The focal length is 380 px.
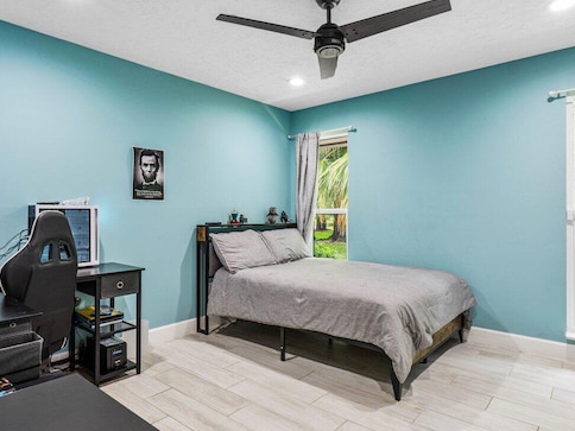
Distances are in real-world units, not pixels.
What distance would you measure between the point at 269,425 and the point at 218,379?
0.75 metres

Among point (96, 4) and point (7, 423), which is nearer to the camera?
point (7, 423)

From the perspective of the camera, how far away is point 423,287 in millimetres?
2938

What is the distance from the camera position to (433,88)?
3893 mm

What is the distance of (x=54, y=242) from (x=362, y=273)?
2409 mm

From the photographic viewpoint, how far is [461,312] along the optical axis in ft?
11.0

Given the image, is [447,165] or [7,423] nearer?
[7,423]

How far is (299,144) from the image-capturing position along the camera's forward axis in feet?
16.3

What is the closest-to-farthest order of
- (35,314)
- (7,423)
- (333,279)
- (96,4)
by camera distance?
(7,423) < (35,314) < (96,4) < (333,279)

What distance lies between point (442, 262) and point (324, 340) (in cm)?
142

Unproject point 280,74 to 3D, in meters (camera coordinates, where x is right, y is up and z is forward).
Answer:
(-0.06, 1.40, 3.76)

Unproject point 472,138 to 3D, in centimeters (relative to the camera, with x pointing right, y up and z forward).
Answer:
(180, 75, 365)

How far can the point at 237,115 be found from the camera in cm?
446

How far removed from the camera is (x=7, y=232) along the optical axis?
2.77m

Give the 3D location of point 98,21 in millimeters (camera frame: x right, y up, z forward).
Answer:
(-1371, 1402, 2774)

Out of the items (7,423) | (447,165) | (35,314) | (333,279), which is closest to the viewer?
(7,423)

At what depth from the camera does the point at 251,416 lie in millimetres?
2308

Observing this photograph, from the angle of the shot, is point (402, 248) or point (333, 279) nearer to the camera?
point (333, 279)

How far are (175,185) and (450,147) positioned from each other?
110 inches

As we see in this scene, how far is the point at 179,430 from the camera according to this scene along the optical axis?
85.3 inches

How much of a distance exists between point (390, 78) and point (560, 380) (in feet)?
9.86

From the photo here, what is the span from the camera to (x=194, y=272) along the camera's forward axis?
399cm

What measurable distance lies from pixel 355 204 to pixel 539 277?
1.96 metres
